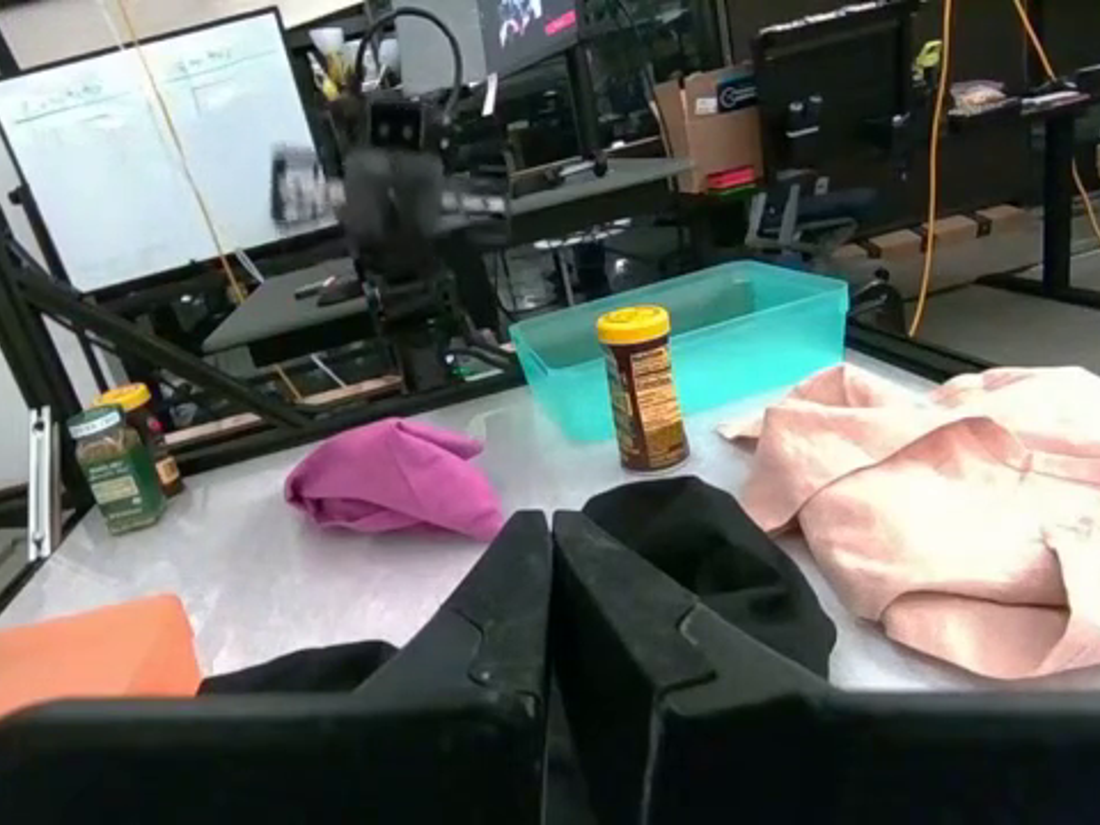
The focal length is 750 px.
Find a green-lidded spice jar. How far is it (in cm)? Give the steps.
Pixel: (115, 457)
Opposite edges: (93, 407), (144, 525)
Apparent size = sqrt((144 - 93)**2 + (525 - 407)**2) = 129 px
True size ~ 11.1 cm
Depth = focal length * true size / apparent size = 750 * 11.1 / 129 = 64.5 cm
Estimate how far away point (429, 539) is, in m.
0.506
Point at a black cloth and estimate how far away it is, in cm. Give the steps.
Pixel: (677, 519)
Opposite edges: (629, 485), (835, 637)
Apparent size = sqrt((835 - 629)**2 + (637 - 485)**2) = 256 px
True size ~ 11.6 cm
Depth = focal length * true size / apparent size = 750 * 11.6 / 256 = 34.0 cm
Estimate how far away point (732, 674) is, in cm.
6.2
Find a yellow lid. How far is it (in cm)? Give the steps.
Pixel: (635, 324)
Opposite edges: (600, 331), (667, 319)
Apparent size = sqrt((667 - 600)**2 + (331 - 319)**2) = 68 px
True size ~ 4.5 cm
Depth = focal length * true size / apparent size = 750 * 4.5 / 68 = 49.6 cm
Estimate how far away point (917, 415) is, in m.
0.393
